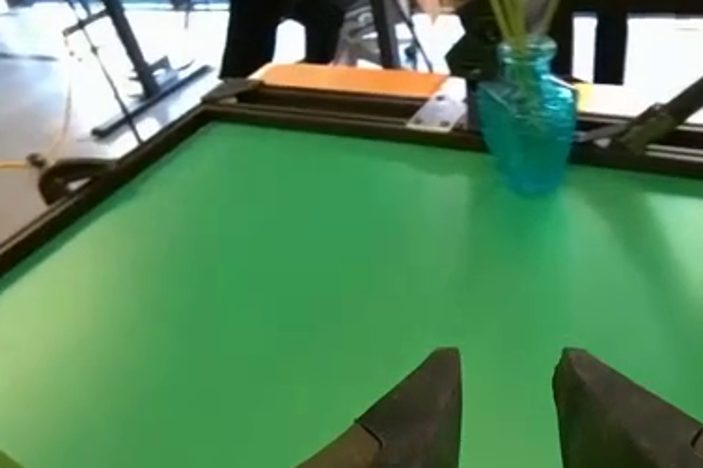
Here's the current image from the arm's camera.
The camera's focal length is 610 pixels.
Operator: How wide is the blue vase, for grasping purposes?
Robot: Roughly 0.085 m.
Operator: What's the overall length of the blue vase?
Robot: Roughly 0.132 m.
